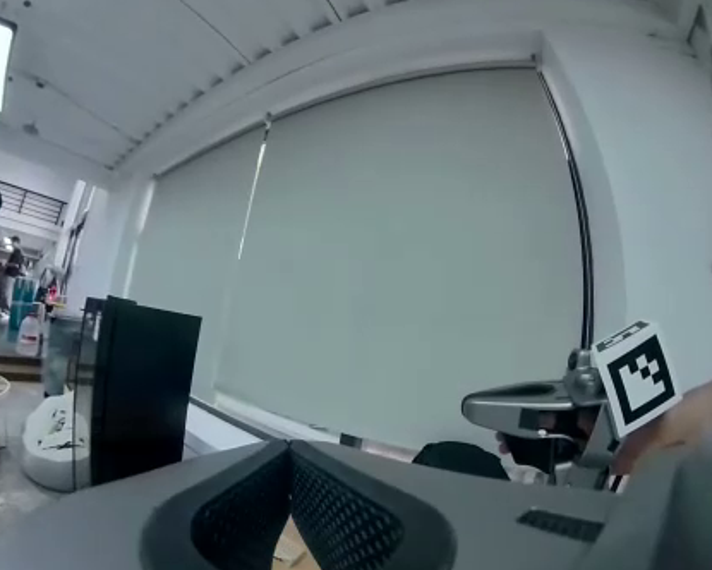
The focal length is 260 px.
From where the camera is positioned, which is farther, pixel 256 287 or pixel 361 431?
pixel 256 287

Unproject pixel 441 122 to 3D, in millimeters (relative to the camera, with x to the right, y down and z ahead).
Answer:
(469, -829, 1274)

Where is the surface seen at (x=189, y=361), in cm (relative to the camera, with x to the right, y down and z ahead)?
(-64.6, 29.8, 85.3)

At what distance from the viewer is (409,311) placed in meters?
1.109

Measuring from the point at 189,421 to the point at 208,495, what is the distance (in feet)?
5.446

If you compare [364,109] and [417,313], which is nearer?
[417,313]

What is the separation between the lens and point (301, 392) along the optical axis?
1.154m

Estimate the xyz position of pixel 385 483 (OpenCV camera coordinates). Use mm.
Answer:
(12, 60, 69)

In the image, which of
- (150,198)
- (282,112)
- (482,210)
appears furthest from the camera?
(150,198)

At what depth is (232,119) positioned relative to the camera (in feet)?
5.798

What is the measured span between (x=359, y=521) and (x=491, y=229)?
3.968 ft

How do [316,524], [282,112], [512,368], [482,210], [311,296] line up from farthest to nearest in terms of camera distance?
[282,112]
[311,296]
[482,210]
[512,368]
[316,524]

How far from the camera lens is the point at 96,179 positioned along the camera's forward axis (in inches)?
92.16

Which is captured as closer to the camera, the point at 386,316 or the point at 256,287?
the point at 386,316

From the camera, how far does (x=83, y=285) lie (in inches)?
89.88

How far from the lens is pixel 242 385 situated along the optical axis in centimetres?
125.8

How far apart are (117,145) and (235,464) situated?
3.770 metres

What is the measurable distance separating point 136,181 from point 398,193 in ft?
9.398

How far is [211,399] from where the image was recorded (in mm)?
1314

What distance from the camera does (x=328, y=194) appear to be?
54.34 inches

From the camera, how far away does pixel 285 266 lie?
1355 millimetres

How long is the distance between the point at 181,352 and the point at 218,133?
1936 mm

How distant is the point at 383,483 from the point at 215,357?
1594 mm
